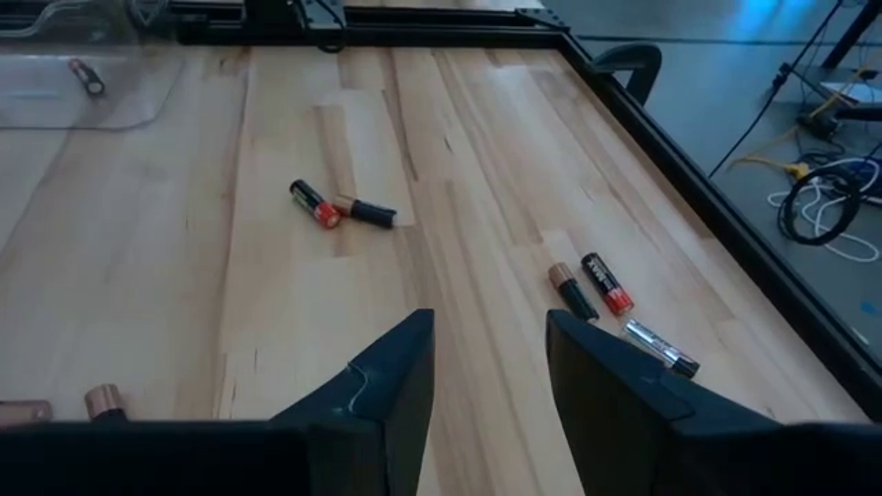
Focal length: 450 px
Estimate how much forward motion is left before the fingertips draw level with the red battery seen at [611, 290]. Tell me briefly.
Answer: 185mm more.
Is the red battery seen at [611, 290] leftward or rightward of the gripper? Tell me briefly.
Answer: For the red battery seen at [611, 290], it's right.
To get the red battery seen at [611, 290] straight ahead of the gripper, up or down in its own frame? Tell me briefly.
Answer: It's down in the gripper's frame.
